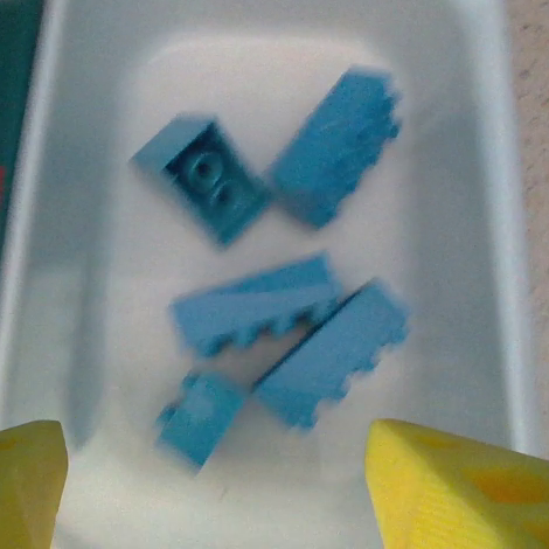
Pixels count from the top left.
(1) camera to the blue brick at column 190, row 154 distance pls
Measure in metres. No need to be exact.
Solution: 0.18 metres.
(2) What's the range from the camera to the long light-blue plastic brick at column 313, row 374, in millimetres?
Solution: 166 millimetres.
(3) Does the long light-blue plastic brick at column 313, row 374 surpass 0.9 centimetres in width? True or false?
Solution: True.
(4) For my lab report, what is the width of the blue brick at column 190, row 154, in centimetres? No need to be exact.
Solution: 3 centimetres.
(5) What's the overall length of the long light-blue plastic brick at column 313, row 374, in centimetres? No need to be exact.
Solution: 6 centimetres.
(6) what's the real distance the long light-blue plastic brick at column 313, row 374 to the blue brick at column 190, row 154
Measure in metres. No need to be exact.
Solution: 0.10 metres.
